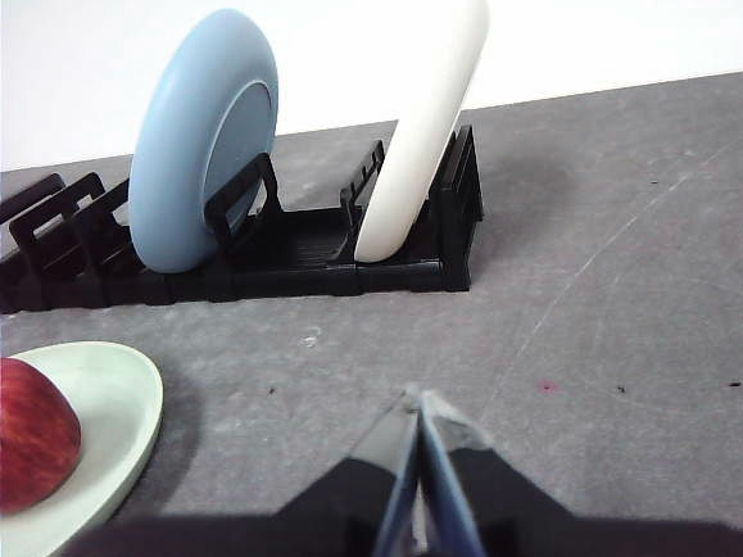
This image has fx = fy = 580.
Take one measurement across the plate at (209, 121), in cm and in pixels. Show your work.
Physical span ≈ 18.0 cm
Edge pixels: (142, 261), (258, 28)
Span in pixels = √((258 − 142)² + (261 − 28)²) = 260 px
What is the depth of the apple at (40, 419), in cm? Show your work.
Physical span ≈ 6.2 cm
Edge pixels: (40, 372), (40, 499)
Span in pixels = 499 − 372 = 127 px
Distance from the camera = focal length × physical span ÷ span in pixels = 580 × 6.2 ÷ 127 = 28.3 cm
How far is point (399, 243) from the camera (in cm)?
37.1
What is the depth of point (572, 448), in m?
0.27
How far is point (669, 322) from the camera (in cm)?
32.7
